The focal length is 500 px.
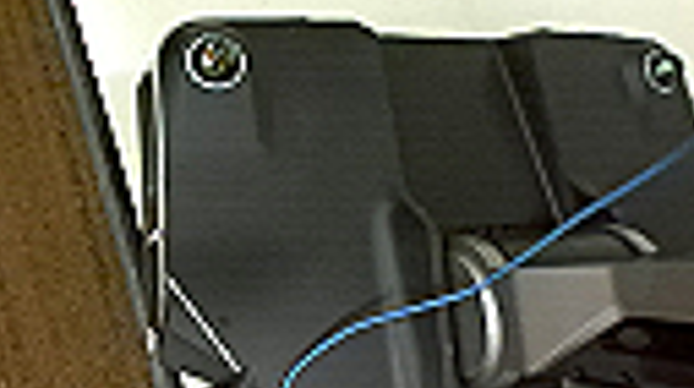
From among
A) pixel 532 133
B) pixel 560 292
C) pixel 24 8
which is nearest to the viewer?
pixel 560 292

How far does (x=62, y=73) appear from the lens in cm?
69.3

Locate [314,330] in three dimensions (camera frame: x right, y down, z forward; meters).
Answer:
(-0.027, 0.111, 0.404)

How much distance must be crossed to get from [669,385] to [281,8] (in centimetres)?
72.3

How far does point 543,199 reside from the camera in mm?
555

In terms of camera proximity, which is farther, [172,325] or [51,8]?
[51,8]

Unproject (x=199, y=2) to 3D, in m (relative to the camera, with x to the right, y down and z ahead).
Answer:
(-0.227, -0.295, 0.747)

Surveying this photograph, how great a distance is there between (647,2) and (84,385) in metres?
1.204

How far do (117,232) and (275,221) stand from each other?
14.39 inches

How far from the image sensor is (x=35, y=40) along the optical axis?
2.243 feet

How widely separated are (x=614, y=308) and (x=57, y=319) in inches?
25.61

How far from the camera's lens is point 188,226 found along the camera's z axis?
407 mm

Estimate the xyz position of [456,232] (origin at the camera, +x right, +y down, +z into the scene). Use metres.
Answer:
(0.099, 0.035, 0.456)

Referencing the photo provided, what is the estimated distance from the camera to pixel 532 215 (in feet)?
1.788

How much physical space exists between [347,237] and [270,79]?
162 mm

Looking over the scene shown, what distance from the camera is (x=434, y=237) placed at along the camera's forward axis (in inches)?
16.44

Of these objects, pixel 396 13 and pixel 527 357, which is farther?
pixel 396 13

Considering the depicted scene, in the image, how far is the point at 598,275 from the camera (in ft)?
1.001

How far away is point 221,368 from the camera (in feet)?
1.289

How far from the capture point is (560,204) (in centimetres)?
54.4

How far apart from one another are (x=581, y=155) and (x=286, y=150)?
0.330 m

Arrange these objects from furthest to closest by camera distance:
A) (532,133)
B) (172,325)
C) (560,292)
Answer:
(532,133), (172,325), (560,292)
